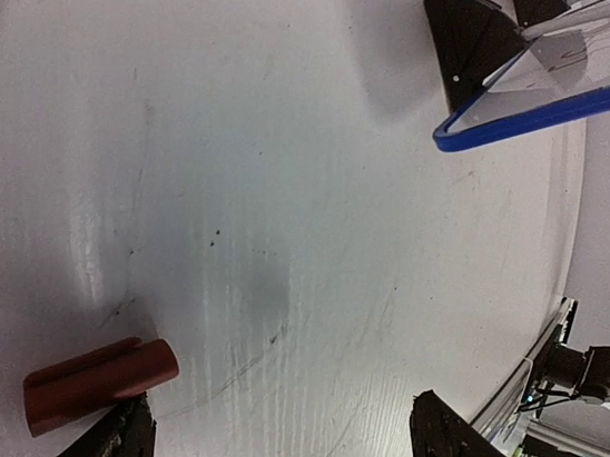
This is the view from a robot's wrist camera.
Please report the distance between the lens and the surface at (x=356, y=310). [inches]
Around 6.0 inches
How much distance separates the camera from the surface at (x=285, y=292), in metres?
Around 0.123 metres
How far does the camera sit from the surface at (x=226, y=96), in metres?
Around 0.096 metres
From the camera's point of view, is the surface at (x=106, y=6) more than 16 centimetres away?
No
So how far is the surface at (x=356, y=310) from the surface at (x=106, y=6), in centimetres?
Around 13.6 centimetres
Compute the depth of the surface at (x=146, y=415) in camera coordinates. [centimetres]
Around 8.8 centimetres
